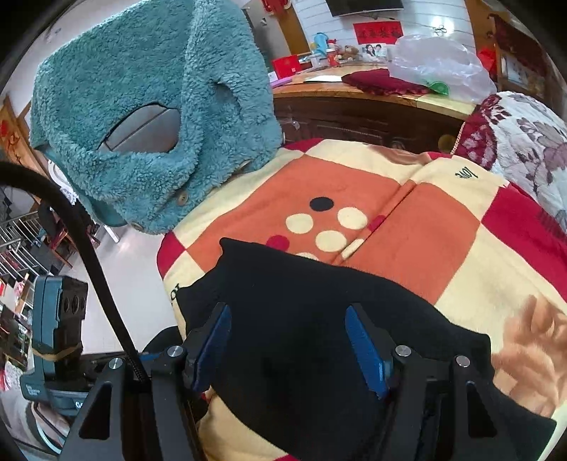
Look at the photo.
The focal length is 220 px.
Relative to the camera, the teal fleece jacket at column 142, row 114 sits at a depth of 28 cm.
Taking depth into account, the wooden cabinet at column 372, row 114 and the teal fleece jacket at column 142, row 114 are 68 cm apart.
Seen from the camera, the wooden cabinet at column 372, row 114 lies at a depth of 59 cm.
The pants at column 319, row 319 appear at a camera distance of 16 cm.
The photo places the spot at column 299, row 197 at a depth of 30 cm.
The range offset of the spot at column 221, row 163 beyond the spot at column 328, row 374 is 19 cm.
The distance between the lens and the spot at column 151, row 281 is 121 cm.
